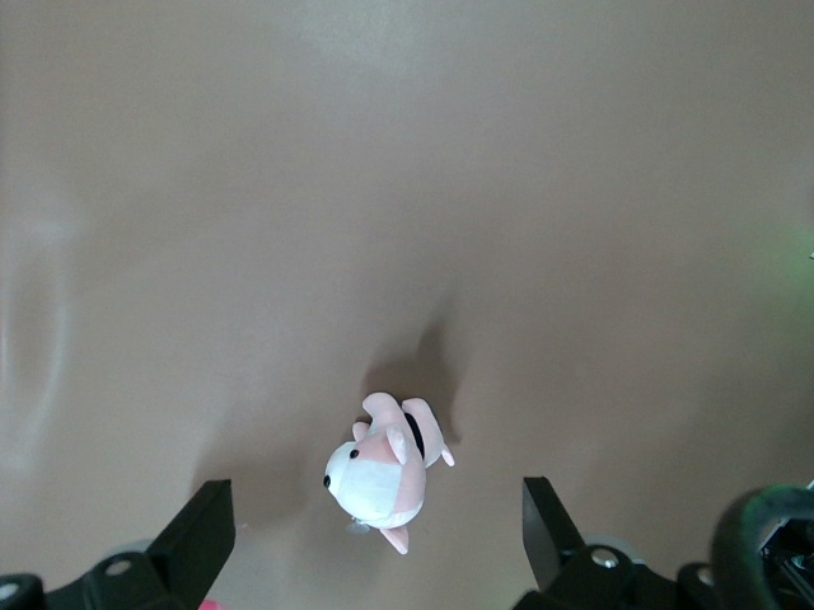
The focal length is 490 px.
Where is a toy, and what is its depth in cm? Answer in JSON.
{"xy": [374, 473], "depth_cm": 52.9}
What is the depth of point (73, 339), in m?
0.618
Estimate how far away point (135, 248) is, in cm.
58.3
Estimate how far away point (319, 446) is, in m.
0.685
